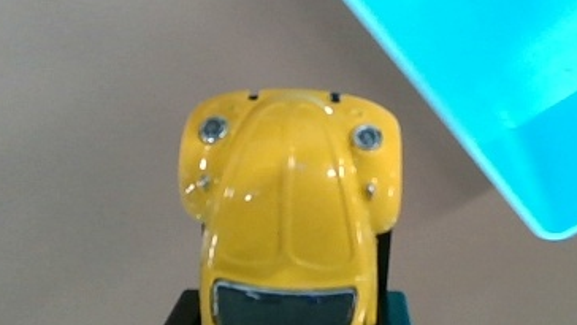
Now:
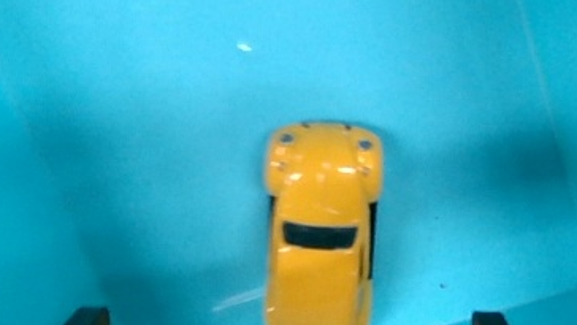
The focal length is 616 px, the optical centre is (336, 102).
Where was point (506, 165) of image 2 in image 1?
out of view
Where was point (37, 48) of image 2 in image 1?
out of view
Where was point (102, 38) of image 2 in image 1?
out of view
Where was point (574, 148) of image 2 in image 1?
out of view
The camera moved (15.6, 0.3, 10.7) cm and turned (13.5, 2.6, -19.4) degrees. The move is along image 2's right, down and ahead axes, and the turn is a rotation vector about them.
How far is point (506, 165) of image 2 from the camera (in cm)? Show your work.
In image 1: out of view, so can't triangulate
Estimated depth ≈ 26.2 cm
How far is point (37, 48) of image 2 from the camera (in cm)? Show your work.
In image 1: out of view, so can't triangulate
Estimated depth ≈ 25.6 cm
